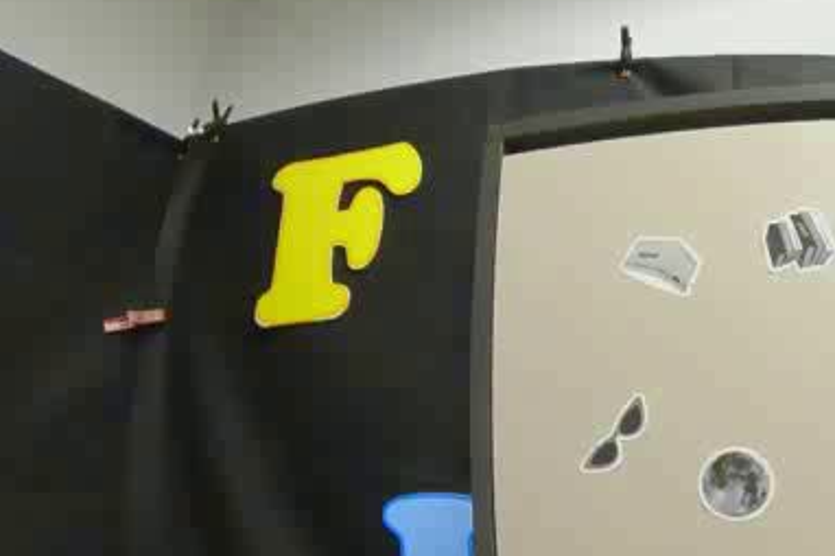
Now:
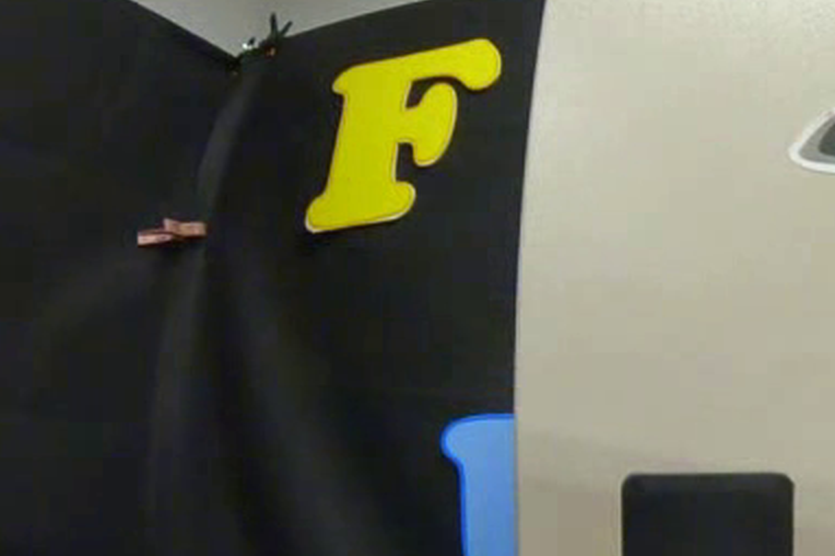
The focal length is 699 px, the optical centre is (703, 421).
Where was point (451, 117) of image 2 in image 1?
[379, 221]
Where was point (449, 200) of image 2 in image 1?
[379, 302]
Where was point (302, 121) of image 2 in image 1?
[247, 213]
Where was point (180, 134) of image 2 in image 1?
[135, 222]
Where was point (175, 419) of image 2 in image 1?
[151, 488]
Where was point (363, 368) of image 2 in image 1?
[313, 450]
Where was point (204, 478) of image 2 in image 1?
[179, 540]
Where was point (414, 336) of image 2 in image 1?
[356, 422]
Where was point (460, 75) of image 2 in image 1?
[385, 179]
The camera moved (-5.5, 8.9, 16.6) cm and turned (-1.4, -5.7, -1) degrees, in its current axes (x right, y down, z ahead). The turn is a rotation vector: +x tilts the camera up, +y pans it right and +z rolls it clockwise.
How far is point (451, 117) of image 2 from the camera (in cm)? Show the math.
In image 1: (379, 221)
Lens distortion: too large to triangulate
Depth ≈ 80.8 cm
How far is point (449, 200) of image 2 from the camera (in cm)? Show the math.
In image 1: (379, 302)
Lens distortion: too large to triangulate
Depth ≈ 79.3 cm
